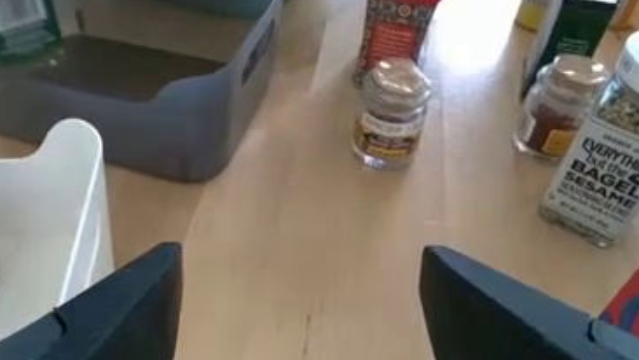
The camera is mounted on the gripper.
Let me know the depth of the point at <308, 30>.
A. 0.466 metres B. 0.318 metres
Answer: A
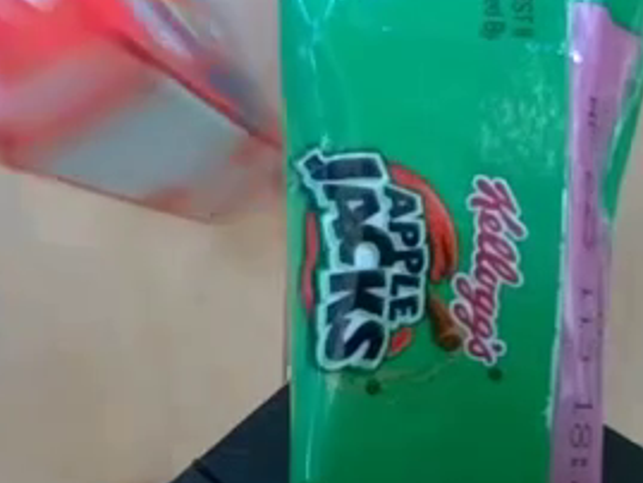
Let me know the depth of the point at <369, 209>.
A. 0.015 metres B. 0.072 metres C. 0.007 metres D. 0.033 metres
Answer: B
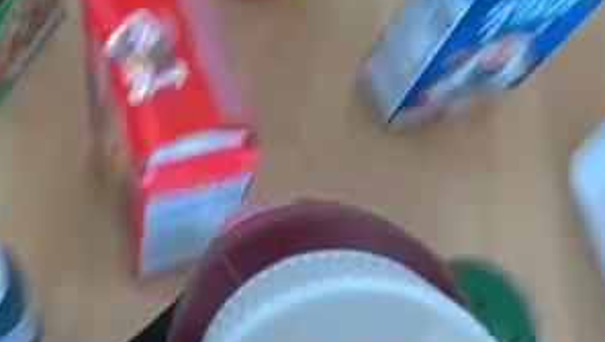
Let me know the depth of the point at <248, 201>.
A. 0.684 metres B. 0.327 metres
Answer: B
